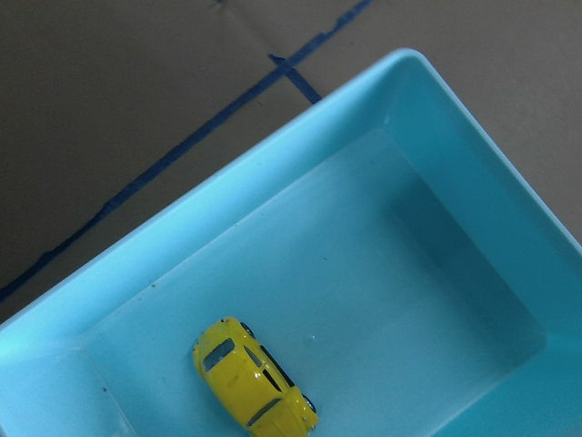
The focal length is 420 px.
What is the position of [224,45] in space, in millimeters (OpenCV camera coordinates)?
(-59, -152, 371)

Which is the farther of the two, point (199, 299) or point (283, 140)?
point (199, 299)

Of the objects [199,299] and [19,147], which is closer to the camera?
[199,299]

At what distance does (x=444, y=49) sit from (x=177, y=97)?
0.236m

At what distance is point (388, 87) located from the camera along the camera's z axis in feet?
0.955

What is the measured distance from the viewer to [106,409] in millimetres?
307

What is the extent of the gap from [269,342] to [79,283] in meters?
0.147

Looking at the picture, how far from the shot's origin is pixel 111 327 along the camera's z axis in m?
0.328

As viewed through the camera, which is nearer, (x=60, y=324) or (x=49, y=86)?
(x=60, y=324)

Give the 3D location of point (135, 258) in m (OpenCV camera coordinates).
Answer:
(-0.099, 0.026, 0.265)

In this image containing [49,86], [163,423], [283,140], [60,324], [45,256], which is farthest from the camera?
[49,86]

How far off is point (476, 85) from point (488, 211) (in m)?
0.126

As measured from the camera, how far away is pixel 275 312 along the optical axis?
1.081 ft

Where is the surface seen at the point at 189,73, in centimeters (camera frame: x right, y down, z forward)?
(-8.9, -12.6, 36.8)

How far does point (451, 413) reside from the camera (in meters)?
0.317

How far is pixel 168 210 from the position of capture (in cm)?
23.9

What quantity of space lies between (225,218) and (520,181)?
198 millimetres

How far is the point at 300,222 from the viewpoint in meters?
0.341

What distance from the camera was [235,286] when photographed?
332 millimetres

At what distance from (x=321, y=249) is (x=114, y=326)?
174 millimetres

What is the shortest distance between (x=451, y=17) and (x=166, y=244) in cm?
31.2

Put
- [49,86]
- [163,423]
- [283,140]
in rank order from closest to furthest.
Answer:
[283,140]
[163,423]
[49,86]

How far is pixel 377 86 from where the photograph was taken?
278 millimetres
